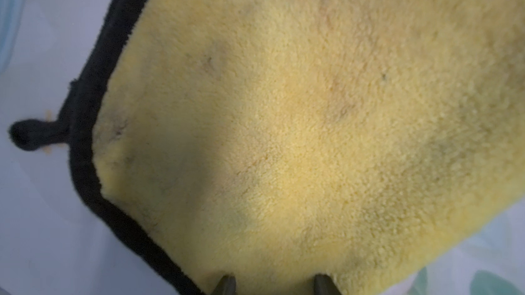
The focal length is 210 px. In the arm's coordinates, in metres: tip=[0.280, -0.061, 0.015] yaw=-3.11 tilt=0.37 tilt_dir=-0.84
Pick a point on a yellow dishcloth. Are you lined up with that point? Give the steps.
Yellow dishcloth: at (338, 105)
Spot straight below the gripper: (276, 273)
Offset right in the image ≈ 0.024 m
Offset up in the image ≈ 0.069 m
Image right, in the arm's axes = (cos(yaw), sin(yaw)) = (cos(-3.11), sin(-3.11)) = (-1.000, -0.032)
Image up, in the arm's axes = (-sin(yaw), cos(yaw)) = (0.032, -1.000)
Move = offset right × image right + offset up × image up = 0.024 × (-1.000, -0.032) + 0.069 × (0.032, -1.000) = (-0.022, -0.070) m
Target = tip + move = (0.280, -0.061) + (-0.022, -0.070) = (0.258, -0.131) m
Distance to move = √((-0.022)² + (-0.070)²) = 0.073 m
Lined up (within 0.02 m)? 0.073 ≥ 0.02, so no
